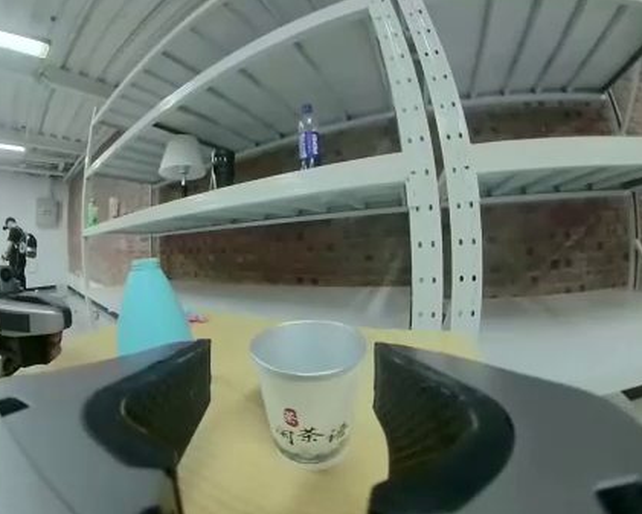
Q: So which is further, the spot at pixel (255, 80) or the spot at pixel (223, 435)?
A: The spot at pixel (255, 80).
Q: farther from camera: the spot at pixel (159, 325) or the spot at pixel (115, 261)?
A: The spot at pixel (115, 261).
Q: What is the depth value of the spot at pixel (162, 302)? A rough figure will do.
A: 18 centimeters.
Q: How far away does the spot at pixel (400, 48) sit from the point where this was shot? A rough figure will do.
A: 34 centimeters.
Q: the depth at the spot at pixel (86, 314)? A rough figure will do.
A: 205 centimeters.
